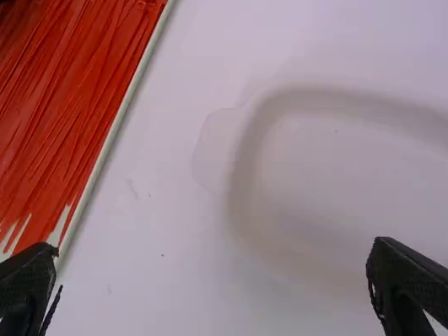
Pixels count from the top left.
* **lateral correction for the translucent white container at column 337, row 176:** right
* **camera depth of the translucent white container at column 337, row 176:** 0.253 m
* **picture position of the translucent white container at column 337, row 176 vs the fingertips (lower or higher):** higher
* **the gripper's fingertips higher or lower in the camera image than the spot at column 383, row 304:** higher
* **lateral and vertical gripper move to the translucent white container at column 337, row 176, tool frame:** right by 0.095 m, down by 0.065 m
